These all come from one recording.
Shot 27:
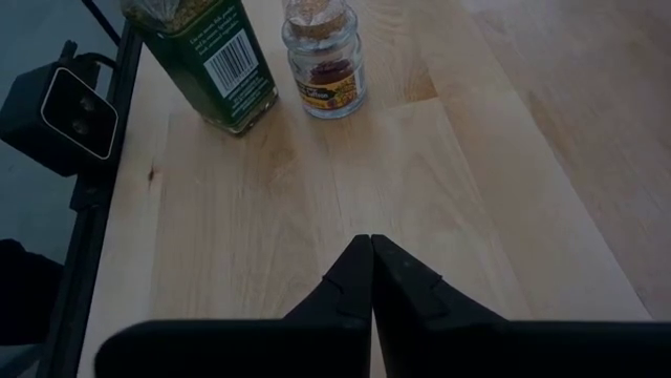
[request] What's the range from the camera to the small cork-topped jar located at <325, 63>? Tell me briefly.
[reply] Somewhere near 0.176 metres.
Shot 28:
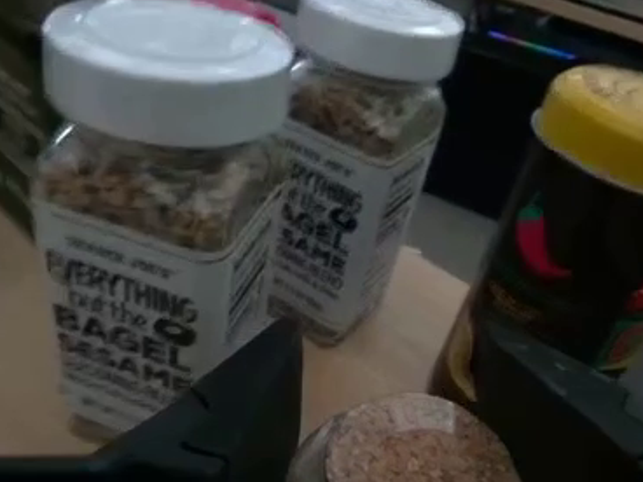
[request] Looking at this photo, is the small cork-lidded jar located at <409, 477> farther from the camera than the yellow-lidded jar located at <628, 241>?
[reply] no
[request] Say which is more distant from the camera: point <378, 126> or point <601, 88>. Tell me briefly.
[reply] Point <378, 126>.
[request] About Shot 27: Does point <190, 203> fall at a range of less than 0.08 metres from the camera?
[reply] no
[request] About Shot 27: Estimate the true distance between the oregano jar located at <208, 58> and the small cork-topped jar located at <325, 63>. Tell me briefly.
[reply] roughly 0.059 metres
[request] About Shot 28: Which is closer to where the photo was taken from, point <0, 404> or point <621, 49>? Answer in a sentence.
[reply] Point <0, 404> is closer to the camera.
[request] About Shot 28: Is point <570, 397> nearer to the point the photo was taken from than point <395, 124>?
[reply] yes
